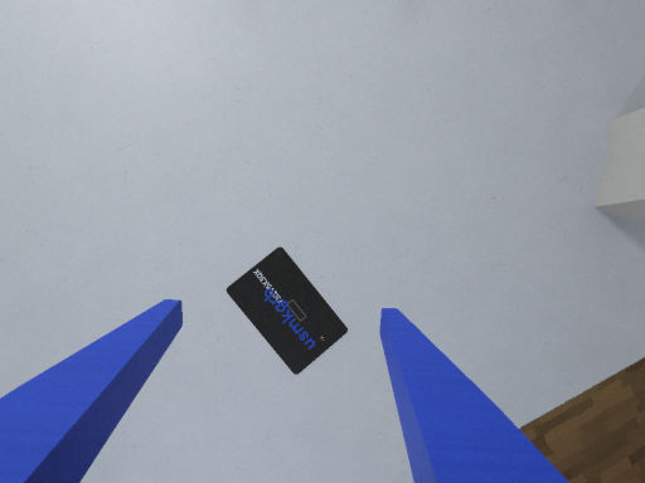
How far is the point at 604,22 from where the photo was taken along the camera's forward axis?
0.371 metres

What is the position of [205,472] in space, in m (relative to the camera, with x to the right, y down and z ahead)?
(-0.086, 0.171, 0.307)

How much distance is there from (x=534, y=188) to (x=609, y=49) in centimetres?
14.7

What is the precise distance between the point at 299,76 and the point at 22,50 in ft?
0.659

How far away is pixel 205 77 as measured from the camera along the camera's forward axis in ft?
1.043

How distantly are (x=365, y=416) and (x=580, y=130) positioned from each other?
1.005 ft

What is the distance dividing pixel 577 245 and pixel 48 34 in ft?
1.483

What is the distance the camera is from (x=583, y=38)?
14.47 inches

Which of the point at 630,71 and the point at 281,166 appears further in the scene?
the point at 630,71

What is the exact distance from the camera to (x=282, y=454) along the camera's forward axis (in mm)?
315

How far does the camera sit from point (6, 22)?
0.299 m

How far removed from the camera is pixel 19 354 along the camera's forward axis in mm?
292

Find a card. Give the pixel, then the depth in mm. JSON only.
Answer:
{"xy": [287, 310], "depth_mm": 319}

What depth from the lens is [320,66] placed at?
331 mm

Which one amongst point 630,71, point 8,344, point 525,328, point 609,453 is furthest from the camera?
point 609,453

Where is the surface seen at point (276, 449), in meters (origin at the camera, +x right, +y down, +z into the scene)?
(-0.035, 0.158, 0.315)

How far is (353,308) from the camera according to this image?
12.90 inches

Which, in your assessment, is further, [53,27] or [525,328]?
[525,328]
